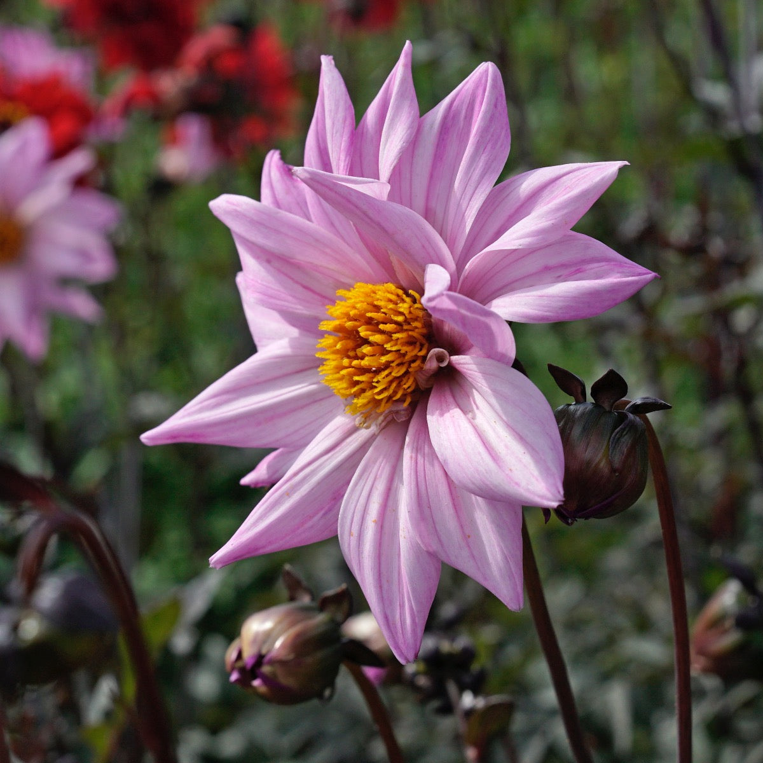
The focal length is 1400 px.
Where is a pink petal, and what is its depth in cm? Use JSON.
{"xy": [386, 545], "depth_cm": 23.6}
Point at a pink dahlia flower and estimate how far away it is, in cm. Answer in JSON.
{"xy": [404, 342], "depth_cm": 24.7}
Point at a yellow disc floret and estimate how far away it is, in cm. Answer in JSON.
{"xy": [374, 347], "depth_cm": 24.7}
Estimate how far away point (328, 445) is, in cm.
24.7
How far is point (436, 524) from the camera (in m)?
0.231
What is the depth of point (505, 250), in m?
0.229
